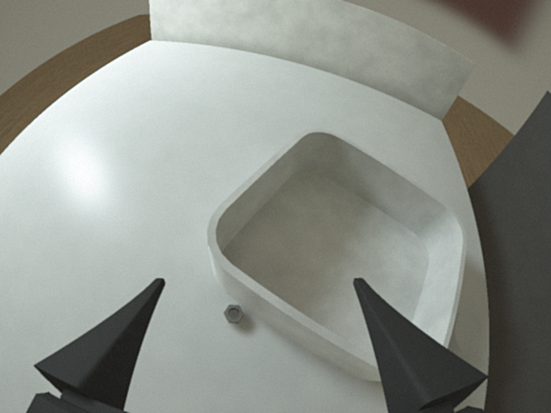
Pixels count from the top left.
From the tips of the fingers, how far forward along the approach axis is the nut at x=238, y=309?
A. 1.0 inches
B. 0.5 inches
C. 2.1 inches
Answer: C
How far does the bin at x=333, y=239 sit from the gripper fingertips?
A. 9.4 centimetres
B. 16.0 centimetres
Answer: B
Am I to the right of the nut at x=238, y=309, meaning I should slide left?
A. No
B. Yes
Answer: B
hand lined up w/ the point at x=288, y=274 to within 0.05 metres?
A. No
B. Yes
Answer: A
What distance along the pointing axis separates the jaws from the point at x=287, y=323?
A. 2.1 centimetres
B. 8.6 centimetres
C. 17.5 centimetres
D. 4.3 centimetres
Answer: A
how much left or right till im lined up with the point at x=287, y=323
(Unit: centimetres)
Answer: 2.0 centimetres right
